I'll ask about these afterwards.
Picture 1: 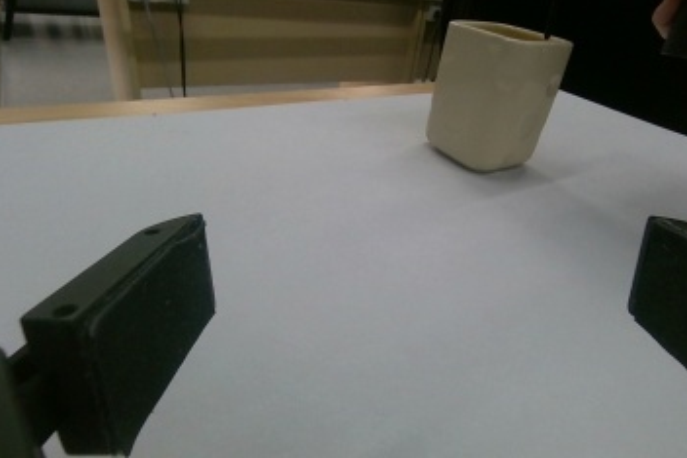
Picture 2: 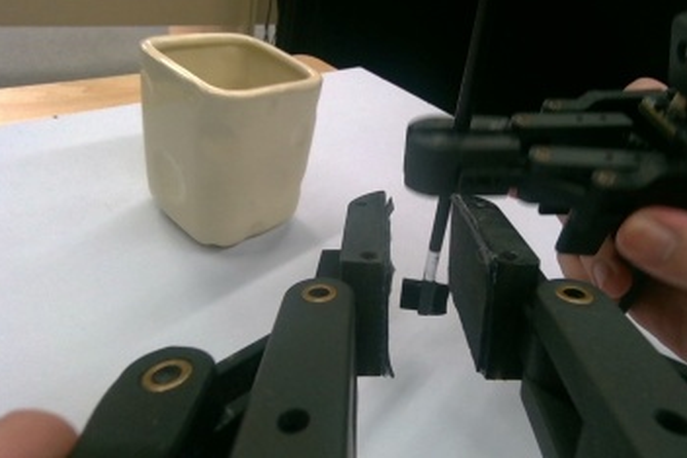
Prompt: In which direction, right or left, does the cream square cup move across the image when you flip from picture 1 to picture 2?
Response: left

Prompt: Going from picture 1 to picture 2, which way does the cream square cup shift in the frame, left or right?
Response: left

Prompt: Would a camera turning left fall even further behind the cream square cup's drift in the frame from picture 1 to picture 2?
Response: no

